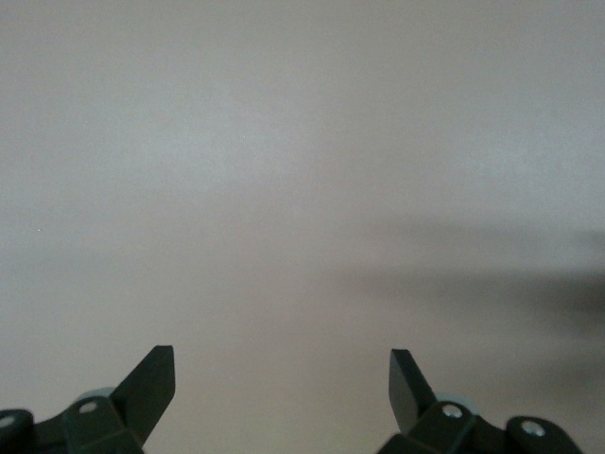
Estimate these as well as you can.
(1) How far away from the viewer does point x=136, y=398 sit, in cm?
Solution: 11.7 cm
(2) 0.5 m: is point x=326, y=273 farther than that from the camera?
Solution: Yes
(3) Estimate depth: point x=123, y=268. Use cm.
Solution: 61.1 cm
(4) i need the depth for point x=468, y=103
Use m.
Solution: 0.547 m
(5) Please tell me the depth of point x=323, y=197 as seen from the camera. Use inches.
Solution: 22.7 in
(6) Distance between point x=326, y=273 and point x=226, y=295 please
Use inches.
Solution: 6.7 in
